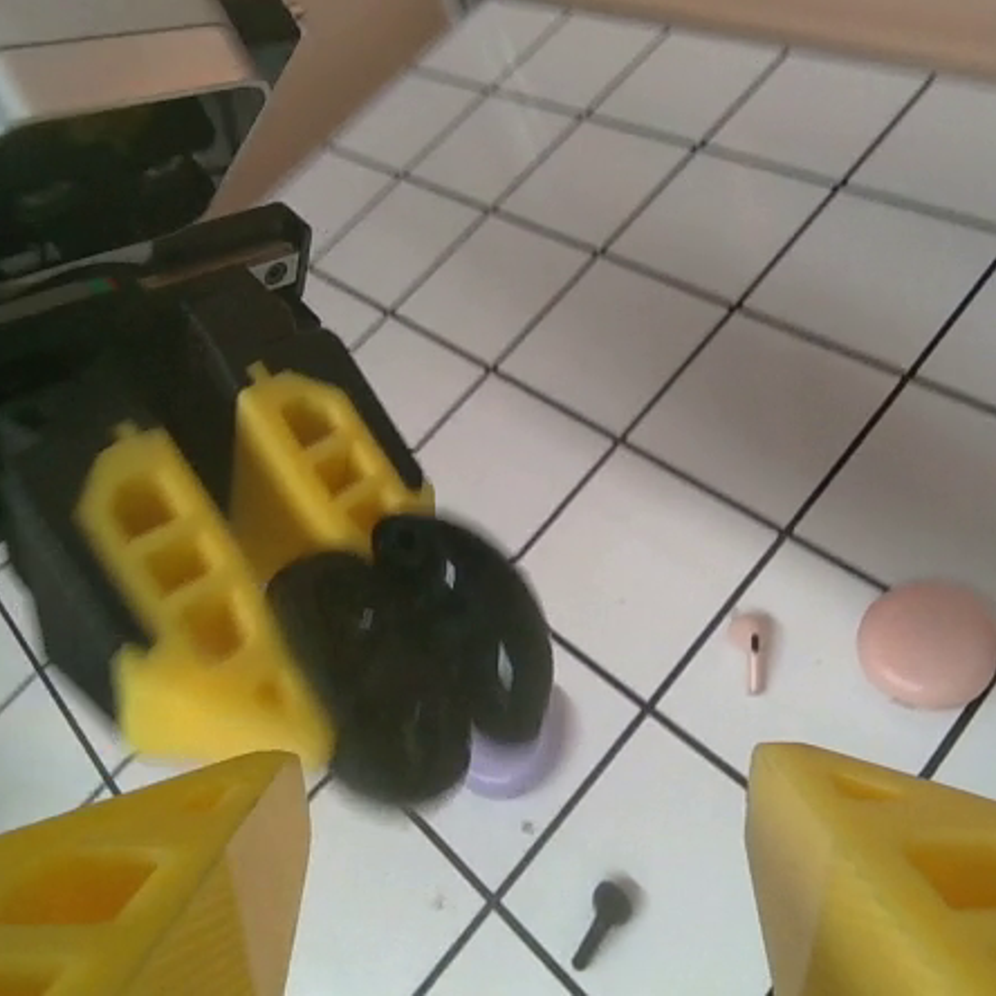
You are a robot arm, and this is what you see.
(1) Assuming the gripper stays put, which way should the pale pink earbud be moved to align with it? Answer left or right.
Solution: left
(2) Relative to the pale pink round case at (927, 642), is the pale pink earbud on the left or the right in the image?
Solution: left
